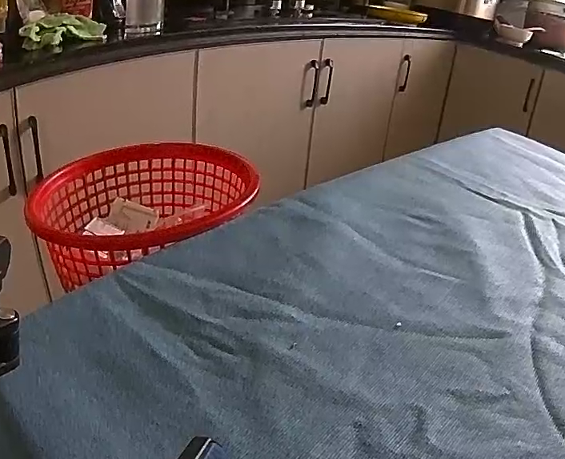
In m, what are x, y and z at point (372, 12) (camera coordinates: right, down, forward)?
(0.263, -0.737, 1.529)

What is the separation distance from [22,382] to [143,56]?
80.2 cm

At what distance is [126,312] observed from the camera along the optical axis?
27.7 centimetres

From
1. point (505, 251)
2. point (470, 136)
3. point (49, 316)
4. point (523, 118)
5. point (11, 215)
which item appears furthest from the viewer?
point (523, 118)

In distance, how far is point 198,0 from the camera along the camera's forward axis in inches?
47.57

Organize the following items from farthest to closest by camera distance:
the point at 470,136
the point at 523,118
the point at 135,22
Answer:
the point at 523,118 > the point at 135,22 > the point at 470,136

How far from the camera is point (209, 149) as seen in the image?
19.56 inches

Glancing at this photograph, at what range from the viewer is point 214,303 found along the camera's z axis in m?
0.287

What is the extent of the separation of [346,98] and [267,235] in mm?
1136

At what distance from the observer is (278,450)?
0.200 meters

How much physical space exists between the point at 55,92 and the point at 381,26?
94.5 centimetres

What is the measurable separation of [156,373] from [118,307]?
0.061m

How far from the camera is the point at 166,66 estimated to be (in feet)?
3.113

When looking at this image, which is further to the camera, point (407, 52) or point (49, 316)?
point (407, 52)

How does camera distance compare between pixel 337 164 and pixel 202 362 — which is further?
pixel 337 164

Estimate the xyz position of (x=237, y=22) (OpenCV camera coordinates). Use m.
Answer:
(-0.125, -0.479, 1.078)

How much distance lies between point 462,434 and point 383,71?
1420mm

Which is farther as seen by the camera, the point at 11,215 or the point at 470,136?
the point at 11,215

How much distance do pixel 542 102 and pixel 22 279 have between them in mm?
1669

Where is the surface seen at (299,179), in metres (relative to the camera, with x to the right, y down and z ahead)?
(0.047, -0.142, 1.412)

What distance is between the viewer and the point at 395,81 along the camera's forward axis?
1542mm

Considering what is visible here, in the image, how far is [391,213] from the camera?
1.312ft

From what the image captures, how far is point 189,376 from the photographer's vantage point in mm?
237
